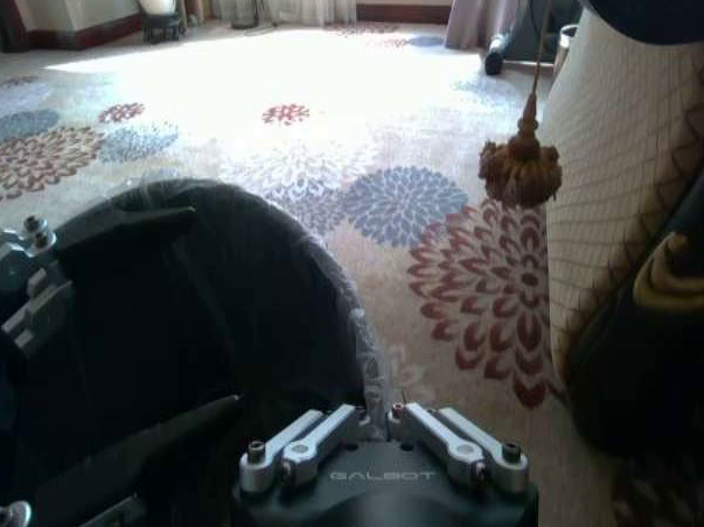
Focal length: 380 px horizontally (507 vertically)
farther object (the spot at column 356, row 217 | the spot at column 503, row 120) = the spot at column 503, row 120
sensor-to-spot at column 20, row 154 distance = 58.4 inches
the spot at column 354, row 208 z distance from camera = 43.6 inches
the spot at column 318, row 398 distance from lens = 9.5 inches
the spot at column 50, row 381 to the spot at column 354, row 208 straight line = 36.4 inches
the spot at column 377, row 120 camera range = 60.5 inches
the spot at column 50, row 381 camera depth = 8.6 inches
